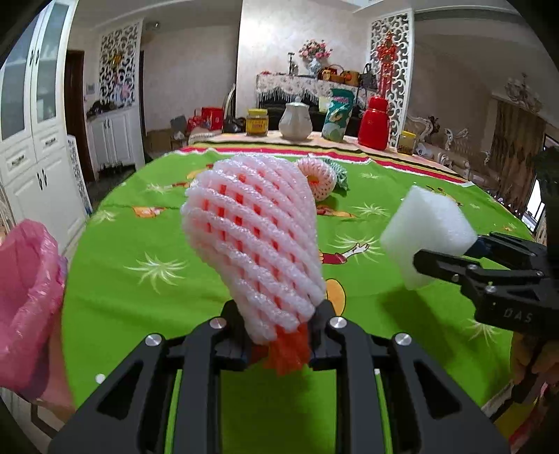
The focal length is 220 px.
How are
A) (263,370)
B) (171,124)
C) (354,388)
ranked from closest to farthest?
(354,388) < (263,370) < (171,124)

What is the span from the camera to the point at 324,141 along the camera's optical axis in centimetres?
79.2

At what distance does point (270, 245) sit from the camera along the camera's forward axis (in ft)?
0.250

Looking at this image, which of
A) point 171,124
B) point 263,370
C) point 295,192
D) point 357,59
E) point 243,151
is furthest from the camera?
point 171,124

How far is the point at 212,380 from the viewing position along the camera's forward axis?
5.1cm

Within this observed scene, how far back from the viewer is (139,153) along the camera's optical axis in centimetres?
261.3

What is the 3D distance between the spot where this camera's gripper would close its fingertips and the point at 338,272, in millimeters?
112

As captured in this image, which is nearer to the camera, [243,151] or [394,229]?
[394,229]

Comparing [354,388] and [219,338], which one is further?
[219,338]

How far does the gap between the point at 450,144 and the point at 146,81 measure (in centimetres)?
569.3

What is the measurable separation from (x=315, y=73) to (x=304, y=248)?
9.331 feet

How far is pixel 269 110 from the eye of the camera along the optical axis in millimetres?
2062

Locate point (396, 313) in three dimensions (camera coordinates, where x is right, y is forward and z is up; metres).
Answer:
(0.114, 0.177, -0.082)

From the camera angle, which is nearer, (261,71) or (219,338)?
(219,338)

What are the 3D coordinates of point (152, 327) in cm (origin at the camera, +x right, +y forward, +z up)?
(-10.9, 14.8, -8.3)

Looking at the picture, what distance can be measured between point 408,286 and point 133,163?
11.161 feet

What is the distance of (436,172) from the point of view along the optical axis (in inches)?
26.94

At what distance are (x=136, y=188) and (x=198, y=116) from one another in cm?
329.5

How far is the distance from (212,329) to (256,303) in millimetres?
21

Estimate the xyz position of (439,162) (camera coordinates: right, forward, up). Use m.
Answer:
(2.348, 2.392, 0.982)

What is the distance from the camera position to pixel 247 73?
7.067 ft

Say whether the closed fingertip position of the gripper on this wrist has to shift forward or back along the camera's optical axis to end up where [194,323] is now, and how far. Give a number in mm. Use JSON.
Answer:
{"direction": "forward", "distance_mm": 27}

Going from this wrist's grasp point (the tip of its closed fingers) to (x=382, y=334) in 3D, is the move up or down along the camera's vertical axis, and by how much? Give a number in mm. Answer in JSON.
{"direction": "down", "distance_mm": 57}

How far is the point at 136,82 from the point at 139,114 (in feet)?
1.739

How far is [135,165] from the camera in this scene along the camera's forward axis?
2554 millimetres

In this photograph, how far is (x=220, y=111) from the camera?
7.952 feet

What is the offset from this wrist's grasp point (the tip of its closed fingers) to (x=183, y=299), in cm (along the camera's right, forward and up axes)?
(-8.8, 4.7, -2.9)
